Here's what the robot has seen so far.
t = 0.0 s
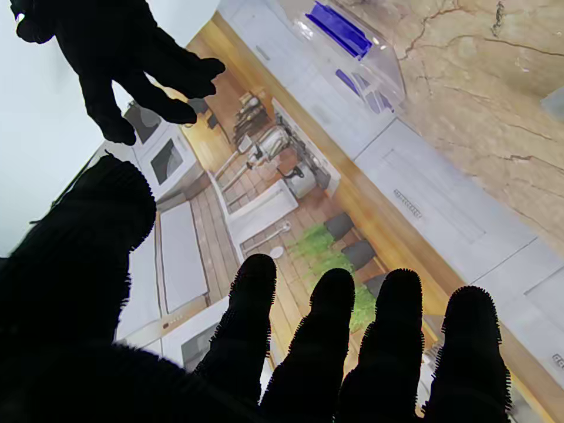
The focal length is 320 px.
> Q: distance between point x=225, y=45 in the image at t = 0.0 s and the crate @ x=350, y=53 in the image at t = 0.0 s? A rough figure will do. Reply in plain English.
Point x=225, y=45 in the image at t = 0.0 s and the crate @ x=350, y=53 in the image at t = 0.0 s are 0.78 meters apart.
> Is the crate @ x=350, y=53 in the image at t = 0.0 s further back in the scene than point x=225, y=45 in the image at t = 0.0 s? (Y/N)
N
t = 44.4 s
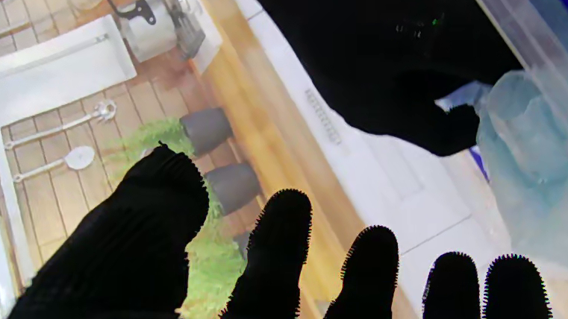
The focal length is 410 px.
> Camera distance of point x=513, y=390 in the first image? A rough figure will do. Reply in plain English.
By my estimate, point x=513, y=390 in the first image is 0.39 meters from the camera.
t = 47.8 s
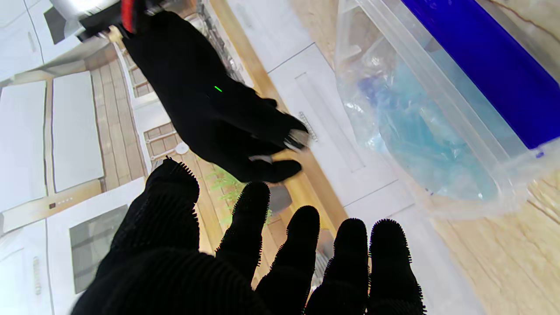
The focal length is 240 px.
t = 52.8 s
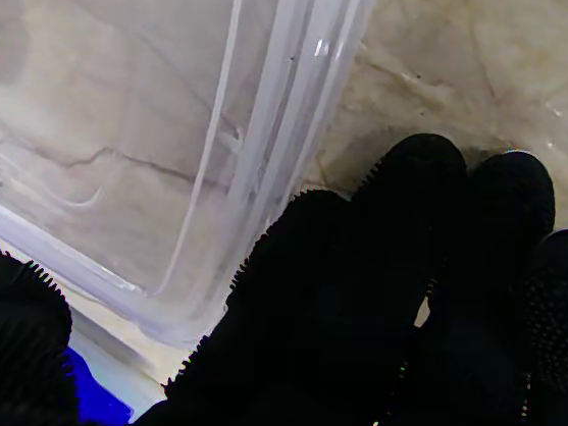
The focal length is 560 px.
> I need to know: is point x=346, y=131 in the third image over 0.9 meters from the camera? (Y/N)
N
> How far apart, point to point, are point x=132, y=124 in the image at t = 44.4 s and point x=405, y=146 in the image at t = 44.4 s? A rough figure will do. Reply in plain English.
Straight-line distance, point x=132, y=124 in the image at t = 44.4 s to point x=405, y=146 in the image at t = 44.4 s: 0.32 meters.
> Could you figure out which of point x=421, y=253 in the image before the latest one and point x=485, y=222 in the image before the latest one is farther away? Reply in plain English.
Comparing point x=421, y=253 in the image before the latest one with point x=485, y=222 in the image before the latest one, the object at greater depth is point x=421, y=253 in the image before the latest one.
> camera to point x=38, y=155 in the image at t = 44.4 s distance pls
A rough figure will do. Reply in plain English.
Measured from the camera, point x=38, y=155 in the image at t = 44.4 s is 0.49 meters away.
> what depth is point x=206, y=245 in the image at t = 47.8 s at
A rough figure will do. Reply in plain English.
The camera is separated from point x=206, y=245 in the image at t = 47.8 s by 0.44 meters.
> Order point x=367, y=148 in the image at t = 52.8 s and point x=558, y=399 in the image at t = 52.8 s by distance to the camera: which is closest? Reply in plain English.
Of point x=367, y=148 in the image at t = 52.8 s and point x=558, y=399 in the image at t = 52.8 s, nearest the camera position is point x=558, y=399 in the image at t = 52.8 s.
